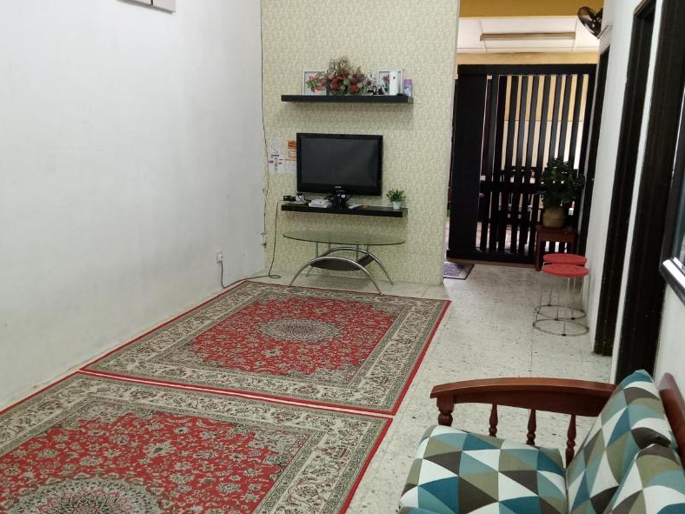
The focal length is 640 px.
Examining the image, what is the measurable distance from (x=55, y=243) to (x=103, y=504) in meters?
1.65

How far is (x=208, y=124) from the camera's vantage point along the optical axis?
16.3 ft

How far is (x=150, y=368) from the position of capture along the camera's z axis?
11.9ft

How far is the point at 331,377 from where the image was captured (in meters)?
3.53

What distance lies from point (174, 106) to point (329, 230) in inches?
75.9

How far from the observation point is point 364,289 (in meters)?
5.45

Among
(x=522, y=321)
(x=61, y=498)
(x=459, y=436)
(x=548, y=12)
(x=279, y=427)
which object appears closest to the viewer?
(x=459, y=436)

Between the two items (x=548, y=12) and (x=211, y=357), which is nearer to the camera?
(x=211, y=357)

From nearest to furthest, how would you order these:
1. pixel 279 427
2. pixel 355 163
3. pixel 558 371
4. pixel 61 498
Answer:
pixel 61 498 < pixel 279 427 < pixel 558 371 < pixel 355 163

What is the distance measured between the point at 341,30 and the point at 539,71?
2080 mm

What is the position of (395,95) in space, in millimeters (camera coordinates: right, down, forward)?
(439, -1341, 5363)

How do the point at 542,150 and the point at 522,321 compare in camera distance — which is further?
the point at 542,150

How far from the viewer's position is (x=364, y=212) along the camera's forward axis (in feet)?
18.0

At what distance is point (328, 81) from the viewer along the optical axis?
18.2 feet

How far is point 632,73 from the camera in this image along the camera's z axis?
3741mm

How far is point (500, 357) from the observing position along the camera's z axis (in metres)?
3.91

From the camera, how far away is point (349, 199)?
577cm

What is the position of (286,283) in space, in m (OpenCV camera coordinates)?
(-0.49, 0.24, 5.59)

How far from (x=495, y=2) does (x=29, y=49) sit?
226 inches

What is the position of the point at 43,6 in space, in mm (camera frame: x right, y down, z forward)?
(-1515, -1265, 3333)

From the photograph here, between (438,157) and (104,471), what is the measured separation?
3.84m

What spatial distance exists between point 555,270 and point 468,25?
555 centimetres

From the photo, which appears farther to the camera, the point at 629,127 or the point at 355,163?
the point at 355,163
